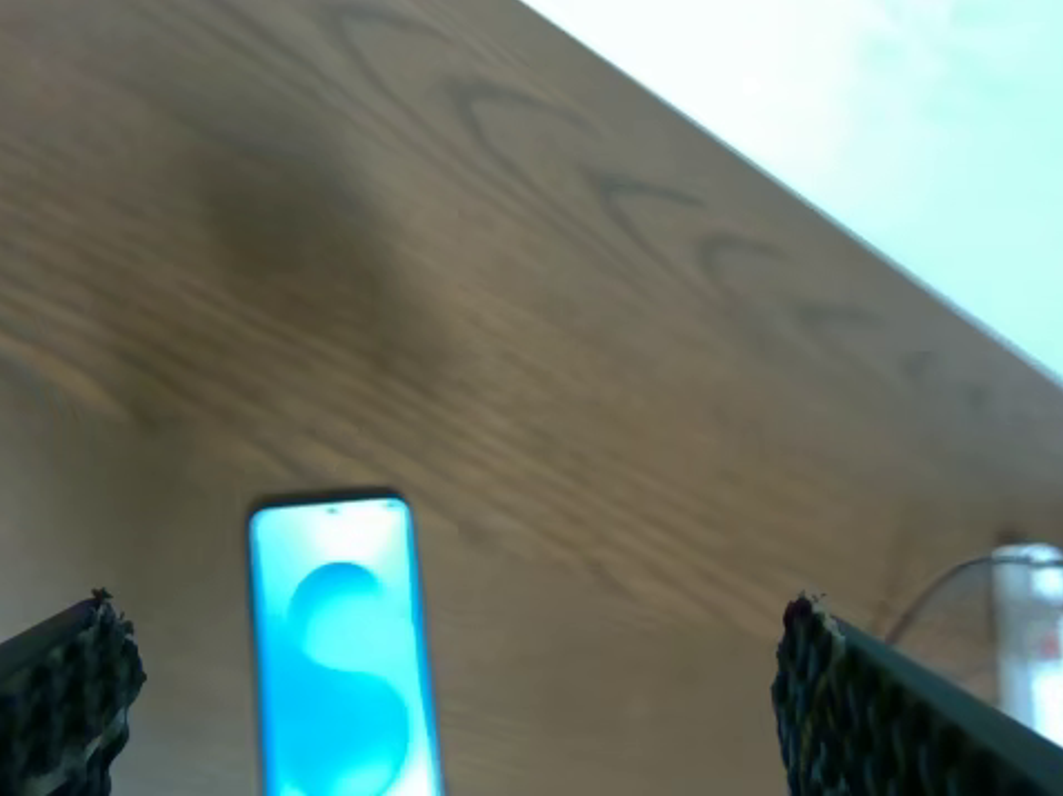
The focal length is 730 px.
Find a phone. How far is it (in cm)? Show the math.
Position in the image: (348, 710)
Edges: (256, 652), (422, 640)
Apparent span = sqrt((422 - 256)**2 + (652 - 640)**2) = 166 px
Physical span ~ 7.4 cm
Distance from the camera = focal length * physical span / apparent span = 730 * 7.4 / 166 = 32.5 cm
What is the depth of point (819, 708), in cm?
9.3
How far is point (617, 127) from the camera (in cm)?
49.0
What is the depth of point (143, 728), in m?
0.28
